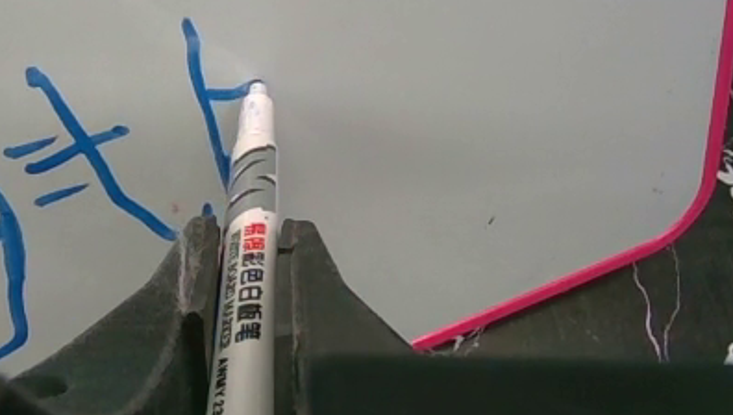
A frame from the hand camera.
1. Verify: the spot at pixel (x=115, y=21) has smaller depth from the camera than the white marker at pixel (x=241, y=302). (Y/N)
N
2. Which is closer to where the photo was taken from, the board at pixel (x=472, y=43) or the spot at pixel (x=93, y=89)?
The spot at pixel (x=93, y=89)
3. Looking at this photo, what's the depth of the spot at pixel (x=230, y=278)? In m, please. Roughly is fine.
Around 0.11 m
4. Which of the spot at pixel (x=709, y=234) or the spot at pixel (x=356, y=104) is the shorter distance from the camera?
The spot at pixel (x=356, y=104)
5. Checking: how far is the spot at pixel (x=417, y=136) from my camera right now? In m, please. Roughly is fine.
Around 0.22 m
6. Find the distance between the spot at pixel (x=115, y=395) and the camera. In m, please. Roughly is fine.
Around 0.07 m
